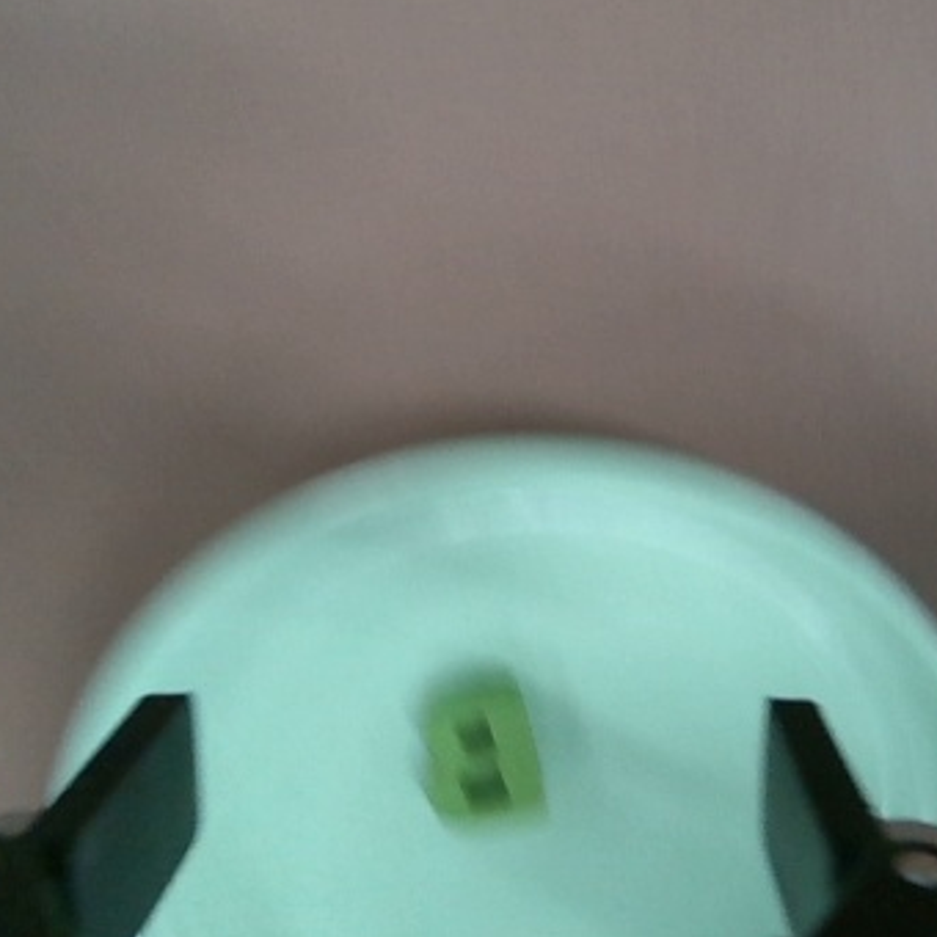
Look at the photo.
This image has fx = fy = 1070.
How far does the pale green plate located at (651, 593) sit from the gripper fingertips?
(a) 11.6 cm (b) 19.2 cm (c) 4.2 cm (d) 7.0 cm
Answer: (d)
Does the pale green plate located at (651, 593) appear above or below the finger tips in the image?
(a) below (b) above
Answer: (b)
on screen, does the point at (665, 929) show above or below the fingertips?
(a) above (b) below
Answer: (b)
